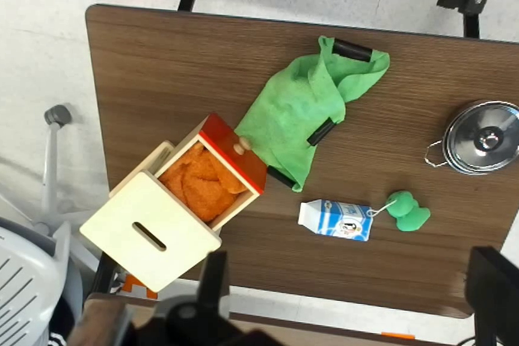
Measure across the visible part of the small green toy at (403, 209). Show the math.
Actual size ≈ 6.5 cm
Opposite edges: (389, 196), (421, 226)
Size in pixels = √((421 - 389)² + (226 - 196)²) = 44 px
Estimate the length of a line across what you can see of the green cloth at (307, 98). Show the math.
Actual size ≈ 10.8 cm
Opposite edges: (274, 74), (340, 122)
Size in pixels = √((340 - 274)² + (122 - 74)²) = 82 px
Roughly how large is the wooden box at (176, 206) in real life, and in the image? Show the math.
Actual size ≈ 26.7 cm
Opposite edges: (120, 263), (243, 140)
Size in pixels = √((243 - 120)² + (263 - 140)²) = 174 px
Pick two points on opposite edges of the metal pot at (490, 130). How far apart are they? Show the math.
Actual size ≈ 9.6 cm
Opposite edges: (458, 114), (511, 161)
Size in pixels = √((511 - 458)² + (161 - 114)²) = 71 px
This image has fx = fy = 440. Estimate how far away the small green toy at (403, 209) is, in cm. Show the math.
Distance = focal length · actual size / size in pixels = 440 · 6.5 / 44 = 65.0 cm
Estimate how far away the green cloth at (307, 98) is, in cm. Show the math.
Distance = focal length · actual size / size in pixels = 440 · 10.8 / 82 = 58.0 cm
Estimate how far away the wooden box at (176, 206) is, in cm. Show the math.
Distance = focal length · actual size / size in pixels = 440 · 26.7 / 174 = 67.5 cm
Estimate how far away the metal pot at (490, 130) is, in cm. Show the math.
Distance = focal length · actual size / size in pixels = 440 · 9.6 / 71 = 59.5 cm
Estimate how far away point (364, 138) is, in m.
0.626
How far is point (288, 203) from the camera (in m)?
0.701
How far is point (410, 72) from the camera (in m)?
0.570
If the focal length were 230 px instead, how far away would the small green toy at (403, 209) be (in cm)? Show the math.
Distance = focal length · actual size / size in pixels = 230 · 6.5 / 44 = 34.0 cm
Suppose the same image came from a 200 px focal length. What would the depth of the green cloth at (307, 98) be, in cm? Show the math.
Distance = focal length · actual size / size in pixels = 200 · 10.8 / 82 = 26.3 cm
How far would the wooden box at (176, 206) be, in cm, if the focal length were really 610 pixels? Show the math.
Distance = focal length · actual size / size in pixels = 610 · 26.7 / 174 = 93.6 cm
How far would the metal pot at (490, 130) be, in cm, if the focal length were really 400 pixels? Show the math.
Distance = focal length · actual size / size in pixels = 400 · 9.6 / 71 = 54.1 cm
